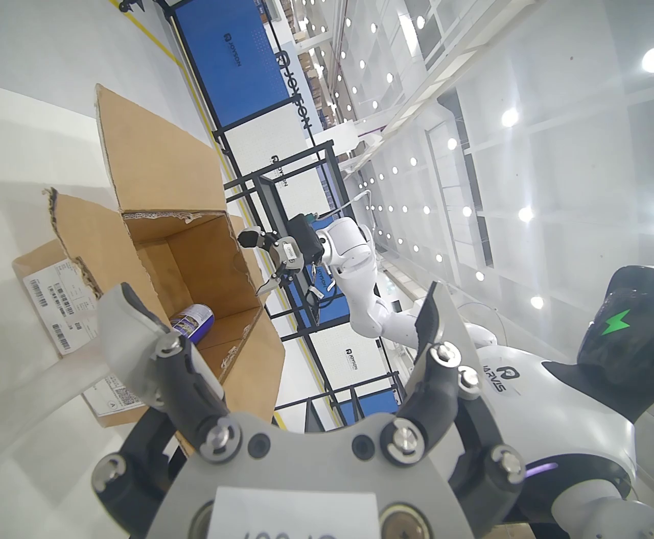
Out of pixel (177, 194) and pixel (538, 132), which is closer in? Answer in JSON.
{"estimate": "pixel (177, 194)"}
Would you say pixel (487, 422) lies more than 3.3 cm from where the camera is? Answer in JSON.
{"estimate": true}
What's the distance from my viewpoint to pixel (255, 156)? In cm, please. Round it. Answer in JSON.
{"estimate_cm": 301}
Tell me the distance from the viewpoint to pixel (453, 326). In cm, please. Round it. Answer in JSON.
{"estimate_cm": 9}
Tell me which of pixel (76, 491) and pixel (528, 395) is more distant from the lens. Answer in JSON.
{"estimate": "pixel (528, 395)"}
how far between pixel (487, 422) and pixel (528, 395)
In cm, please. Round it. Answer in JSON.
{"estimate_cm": 44}
